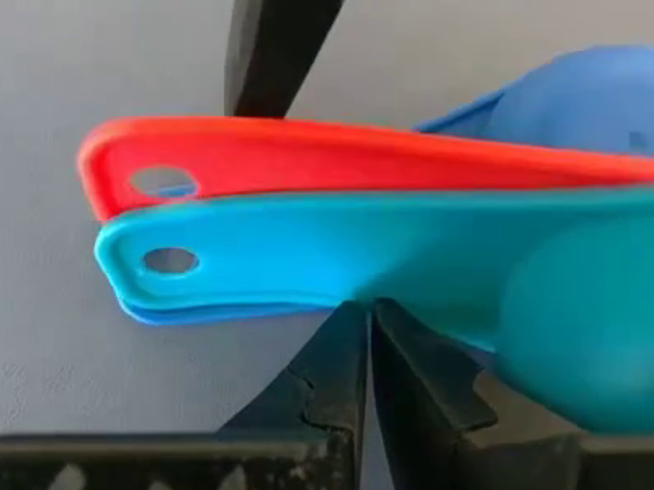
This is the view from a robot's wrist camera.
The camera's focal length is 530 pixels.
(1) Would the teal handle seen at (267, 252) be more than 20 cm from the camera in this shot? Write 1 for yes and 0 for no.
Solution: 0
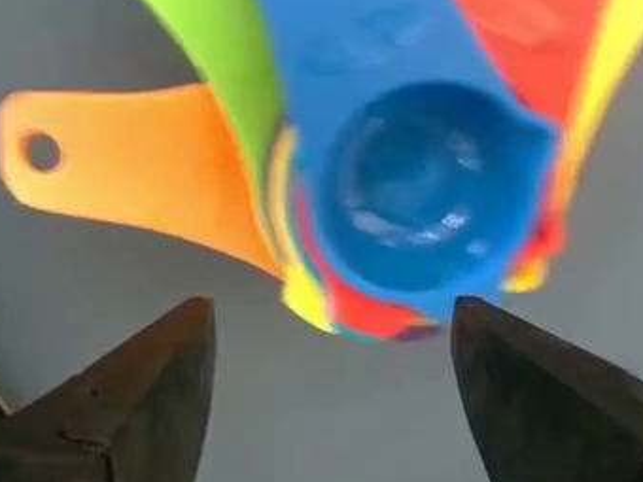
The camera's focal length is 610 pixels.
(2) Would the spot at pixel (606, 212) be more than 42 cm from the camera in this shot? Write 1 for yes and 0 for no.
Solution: 0
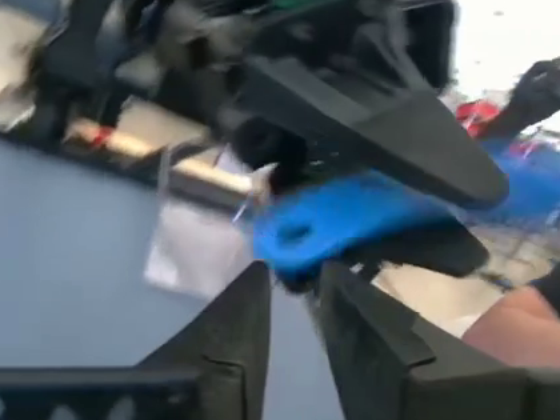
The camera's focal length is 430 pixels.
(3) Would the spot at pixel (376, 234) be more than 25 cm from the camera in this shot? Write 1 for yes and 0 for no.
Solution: 0
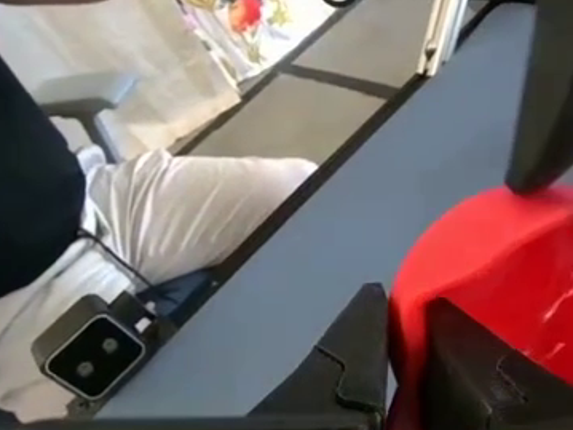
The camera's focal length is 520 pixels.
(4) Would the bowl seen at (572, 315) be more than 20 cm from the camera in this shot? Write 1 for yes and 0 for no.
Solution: 0
